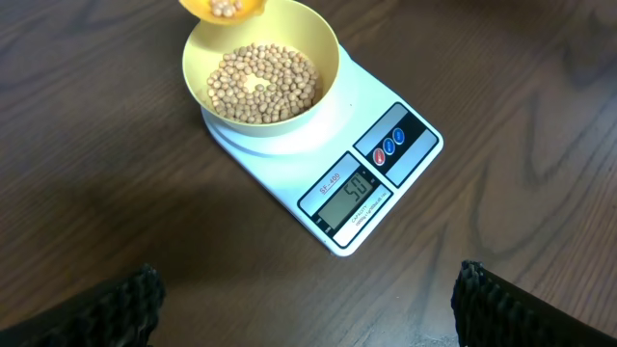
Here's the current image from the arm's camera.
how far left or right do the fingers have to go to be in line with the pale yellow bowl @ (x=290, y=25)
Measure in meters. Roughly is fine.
left by 0.02
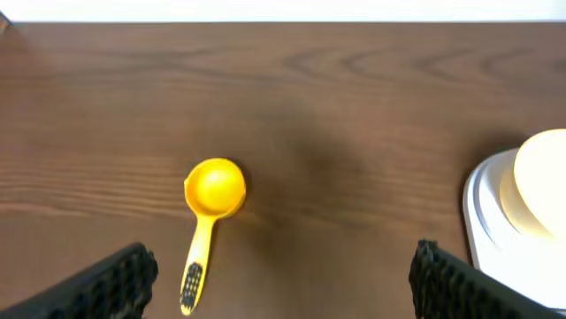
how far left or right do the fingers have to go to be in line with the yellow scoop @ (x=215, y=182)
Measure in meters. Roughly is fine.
left by 0.08
